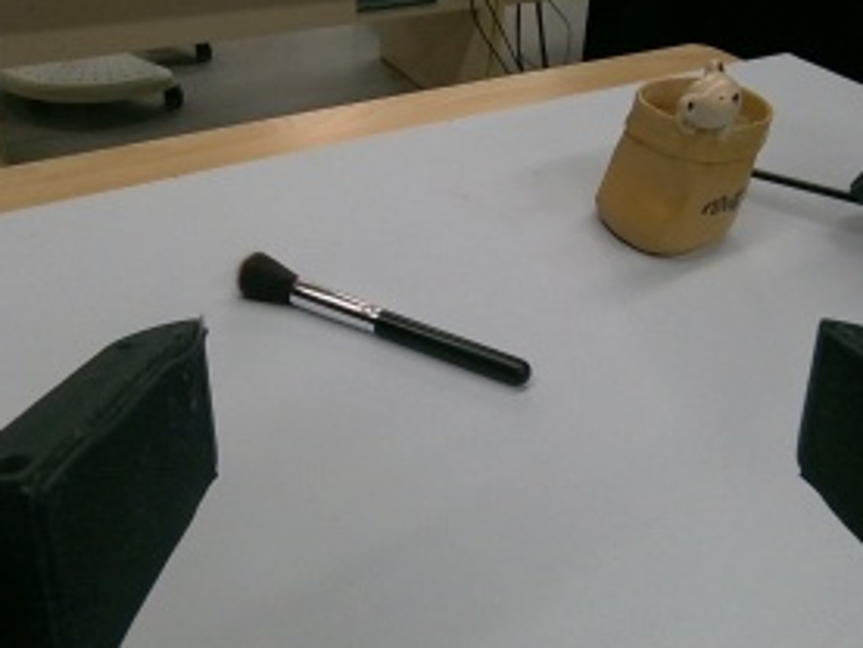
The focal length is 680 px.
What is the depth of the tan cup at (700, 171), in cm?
37.0
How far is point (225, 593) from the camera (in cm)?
22.0
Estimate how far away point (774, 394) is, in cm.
30.6
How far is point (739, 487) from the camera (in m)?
0.27
